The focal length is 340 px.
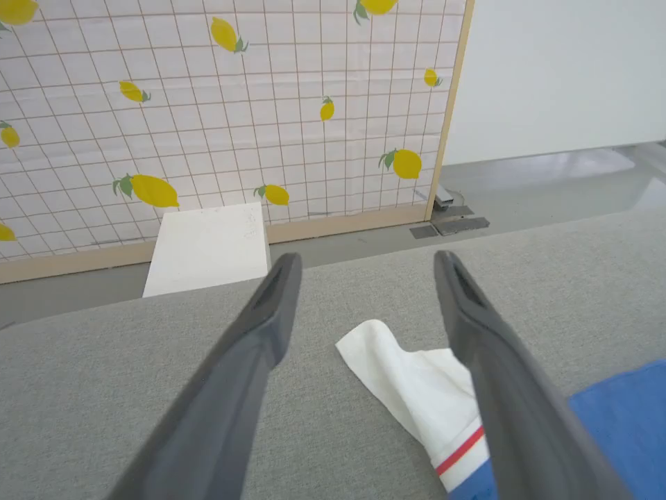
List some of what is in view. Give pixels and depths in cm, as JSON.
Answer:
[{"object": "lemon-print grid screen", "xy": [119, 104], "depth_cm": 62.0}]

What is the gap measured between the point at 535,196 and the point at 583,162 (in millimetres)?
413

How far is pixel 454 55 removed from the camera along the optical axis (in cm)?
69.4

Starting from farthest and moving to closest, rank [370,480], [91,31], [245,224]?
[245,224], [91,31], [370,480]

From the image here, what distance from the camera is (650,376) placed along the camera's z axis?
249 mm

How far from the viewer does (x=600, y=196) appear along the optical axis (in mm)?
1124

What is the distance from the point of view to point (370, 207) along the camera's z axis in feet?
3.016

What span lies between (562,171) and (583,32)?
513 millimetres

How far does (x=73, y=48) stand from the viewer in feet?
1.792

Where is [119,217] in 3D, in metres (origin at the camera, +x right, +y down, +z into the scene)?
(-0.476, -0.074, 0.777)

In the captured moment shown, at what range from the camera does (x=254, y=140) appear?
28.52 inches

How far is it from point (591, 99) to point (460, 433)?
130.9cm

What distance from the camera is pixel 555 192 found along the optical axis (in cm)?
113.5

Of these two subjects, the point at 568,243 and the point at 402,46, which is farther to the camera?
the point at 402,46

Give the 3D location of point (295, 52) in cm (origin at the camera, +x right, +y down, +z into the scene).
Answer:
(-6.9, -37.3, 62.6)

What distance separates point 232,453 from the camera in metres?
0.064

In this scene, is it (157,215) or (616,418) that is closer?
(616,418)

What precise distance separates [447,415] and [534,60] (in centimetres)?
107.0
